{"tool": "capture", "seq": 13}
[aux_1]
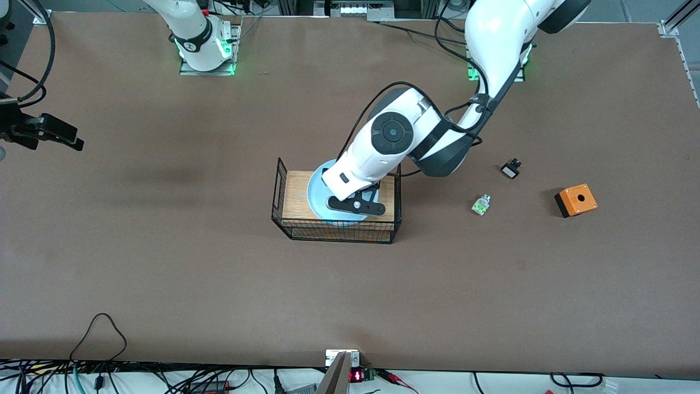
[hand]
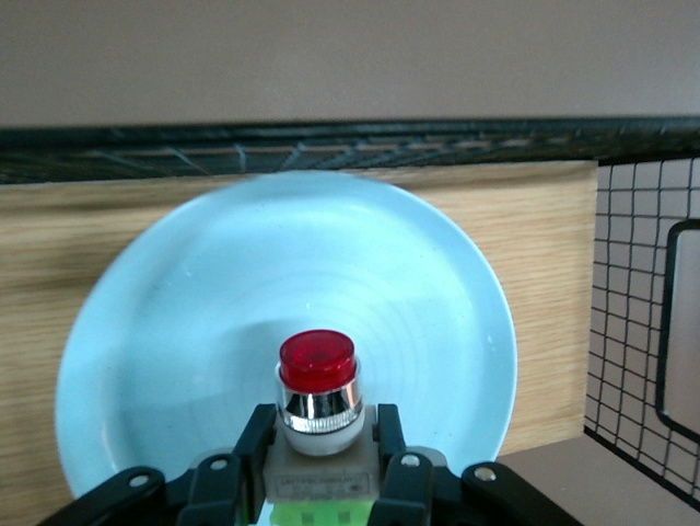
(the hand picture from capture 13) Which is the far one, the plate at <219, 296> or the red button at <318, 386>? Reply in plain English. The plate, by depth.
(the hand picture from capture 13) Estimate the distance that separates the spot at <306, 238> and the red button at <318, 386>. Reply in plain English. About 7.3 cm.
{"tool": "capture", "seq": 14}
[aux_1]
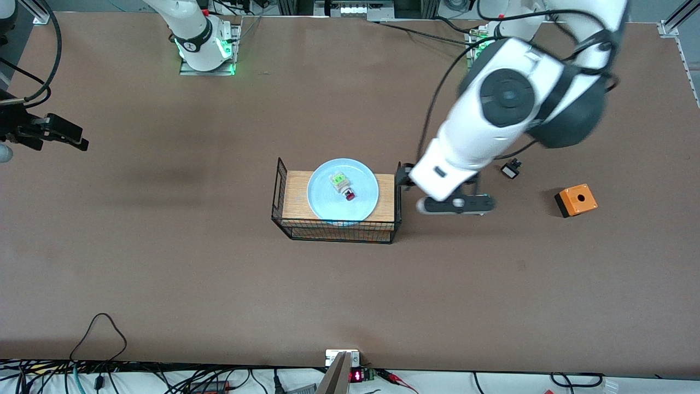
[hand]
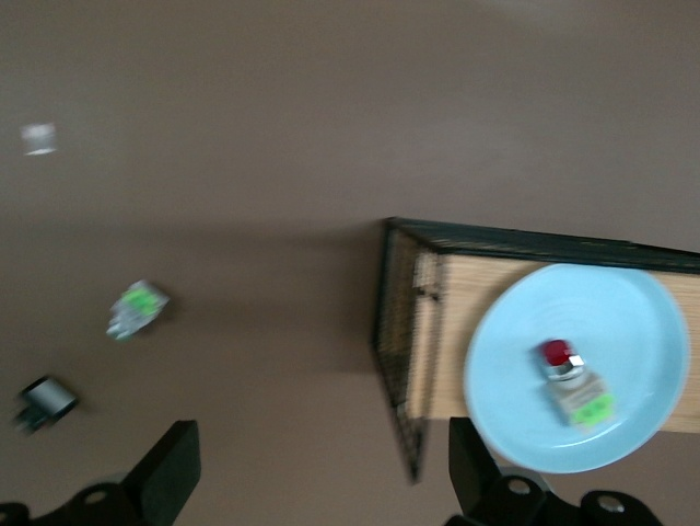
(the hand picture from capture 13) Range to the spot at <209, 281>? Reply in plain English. 17.6 cm.
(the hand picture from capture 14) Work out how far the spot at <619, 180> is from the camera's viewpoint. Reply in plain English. 50.0 cm.
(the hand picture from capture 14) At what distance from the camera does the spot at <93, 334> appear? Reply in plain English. It's roughly 49.2 cm from the lens.
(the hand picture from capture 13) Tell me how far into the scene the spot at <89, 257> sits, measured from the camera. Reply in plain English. Roughly 17.5 cm.
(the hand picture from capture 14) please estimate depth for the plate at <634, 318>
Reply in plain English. The plate at <634, 318> sits about 35.0 cm away.
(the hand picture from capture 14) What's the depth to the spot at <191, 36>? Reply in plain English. Looks like 44.0 cm.
